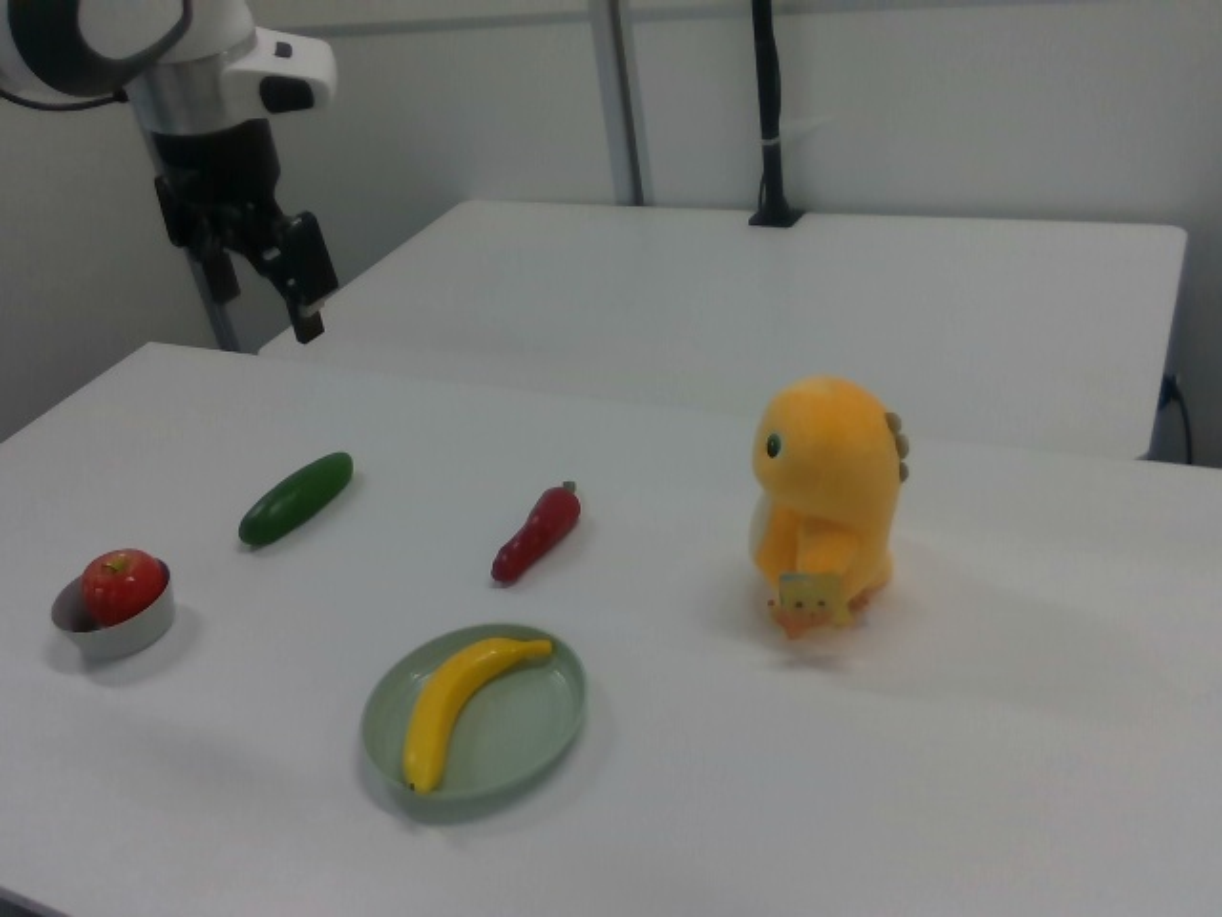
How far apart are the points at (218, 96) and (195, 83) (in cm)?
1.6
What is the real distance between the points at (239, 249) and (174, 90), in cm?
12.7
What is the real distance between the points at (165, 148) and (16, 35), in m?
0.156
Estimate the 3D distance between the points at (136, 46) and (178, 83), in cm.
7.3
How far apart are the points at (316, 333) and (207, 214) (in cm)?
11.0
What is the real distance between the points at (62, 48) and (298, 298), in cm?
24.5
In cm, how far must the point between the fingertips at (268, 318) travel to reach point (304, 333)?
5.1
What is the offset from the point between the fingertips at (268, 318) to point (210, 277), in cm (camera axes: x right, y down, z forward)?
-4.2, -3.0, -0.3
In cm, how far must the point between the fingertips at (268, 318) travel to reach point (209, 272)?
5.5
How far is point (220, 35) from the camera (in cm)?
70.6
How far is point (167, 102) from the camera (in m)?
0.717
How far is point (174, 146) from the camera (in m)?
0.748
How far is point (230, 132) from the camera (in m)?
0.773
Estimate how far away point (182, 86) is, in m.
0.710
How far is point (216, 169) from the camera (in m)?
0.756
